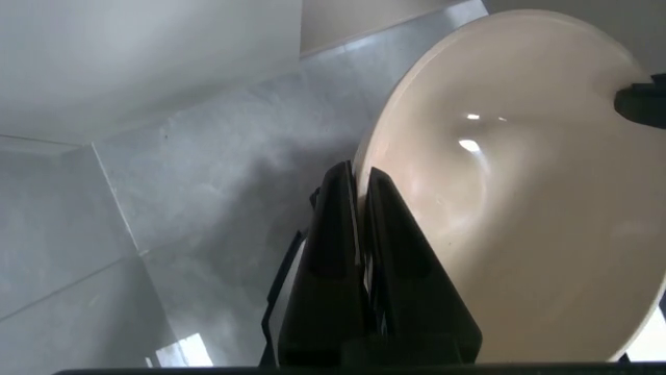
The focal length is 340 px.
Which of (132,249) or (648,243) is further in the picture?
(132,249)

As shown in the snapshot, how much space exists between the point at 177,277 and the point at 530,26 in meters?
0.73

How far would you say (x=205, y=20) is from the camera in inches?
12.03

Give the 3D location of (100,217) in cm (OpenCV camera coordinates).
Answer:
(-41.4, 4.6, 60.5)

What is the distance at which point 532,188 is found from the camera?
0.16 meters

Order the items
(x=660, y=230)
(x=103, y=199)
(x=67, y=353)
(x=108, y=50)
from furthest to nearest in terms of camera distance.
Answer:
(x=103, y=199) > (x=67, y=353) > (x=108, y=50) > (x=660, y=230)

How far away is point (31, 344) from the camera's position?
15.38 inches

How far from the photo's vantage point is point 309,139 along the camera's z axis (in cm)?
70.4

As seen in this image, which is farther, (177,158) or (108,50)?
(177,158)

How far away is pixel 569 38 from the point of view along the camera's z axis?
0.401ft

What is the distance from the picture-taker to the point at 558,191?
16.0 cm

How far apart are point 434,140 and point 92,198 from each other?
0.65 metres

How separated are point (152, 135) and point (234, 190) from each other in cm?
18.8

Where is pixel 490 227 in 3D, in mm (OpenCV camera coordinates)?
(79, 18, 167)

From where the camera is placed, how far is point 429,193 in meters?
0.16

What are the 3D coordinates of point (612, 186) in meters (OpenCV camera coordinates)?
(0.125, -0.002, 0.148)

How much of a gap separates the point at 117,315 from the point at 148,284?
0.12 m

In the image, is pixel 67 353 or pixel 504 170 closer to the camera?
pixel 504 170

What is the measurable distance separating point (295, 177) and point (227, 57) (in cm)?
32.2

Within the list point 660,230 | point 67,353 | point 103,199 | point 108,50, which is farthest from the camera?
point 103,199

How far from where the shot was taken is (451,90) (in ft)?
0.47

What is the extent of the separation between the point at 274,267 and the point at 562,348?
63.3 cm

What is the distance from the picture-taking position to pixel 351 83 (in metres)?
0.70
